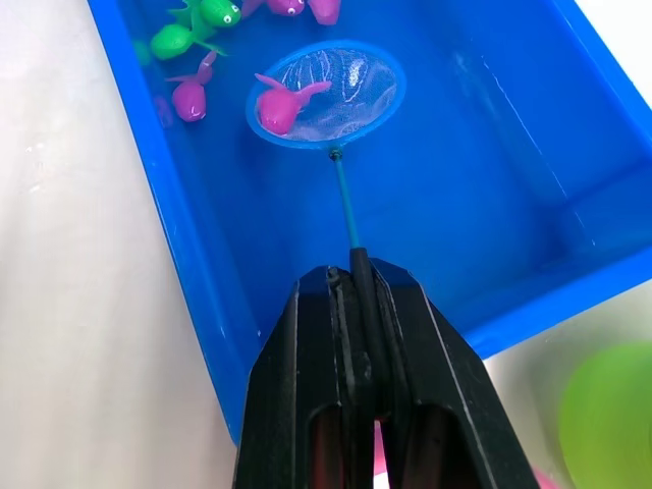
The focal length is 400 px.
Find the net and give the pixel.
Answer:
(326, 92)

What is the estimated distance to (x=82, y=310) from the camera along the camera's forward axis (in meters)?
0.195

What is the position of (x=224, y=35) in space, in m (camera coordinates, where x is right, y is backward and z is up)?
(-0.055, -0.218, 0.113)

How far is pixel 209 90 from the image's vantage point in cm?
21.0

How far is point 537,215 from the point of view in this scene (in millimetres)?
193

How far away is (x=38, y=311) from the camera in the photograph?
0.196 metres

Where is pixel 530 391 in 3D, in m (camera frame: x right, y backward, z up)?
(0.093, -0.178, -0.068)

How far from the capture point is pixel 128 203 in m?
0.212

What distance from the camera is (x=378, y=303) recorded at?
0.244 ft

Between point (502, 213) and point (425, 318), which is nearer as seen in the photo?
point (425, 318)

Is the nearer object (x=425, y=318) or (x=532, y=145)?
(x=425, y=318)

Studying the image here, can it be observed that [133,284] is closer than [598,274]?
No

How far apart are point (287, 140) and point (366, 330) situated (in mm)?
119

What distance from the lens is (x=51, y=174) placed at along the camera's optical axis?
215 mm

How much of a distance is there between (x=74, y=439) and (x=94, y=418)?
0.037ft

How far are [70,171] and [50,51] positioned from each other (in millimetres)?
80

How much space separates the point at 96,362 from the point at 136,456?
0.047 m

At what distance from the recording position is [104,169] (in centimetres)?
21.7
